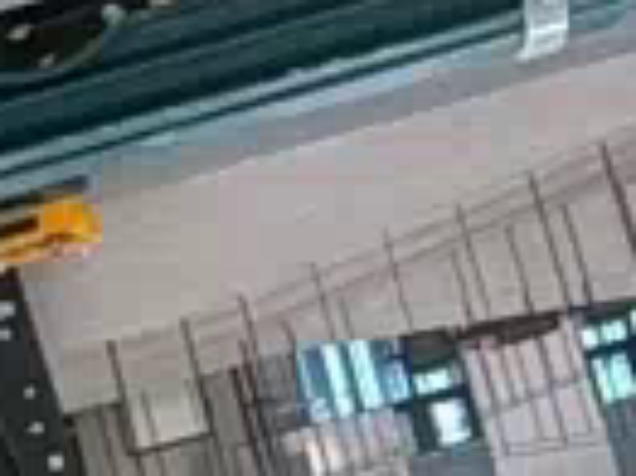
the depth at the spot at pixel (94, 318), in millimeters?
4233 millimeters

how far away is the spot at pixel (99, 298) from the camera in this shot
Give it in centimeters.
414.0 centimeters

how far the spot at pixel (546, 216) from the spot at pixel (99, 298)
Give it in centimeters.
198.7 centimeters

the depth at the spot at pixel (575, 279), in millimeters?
4771 millimeters

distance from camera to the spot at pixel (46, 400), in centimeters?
379.5 centimeters

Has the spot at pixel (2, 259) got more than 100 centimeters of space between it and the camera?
yes

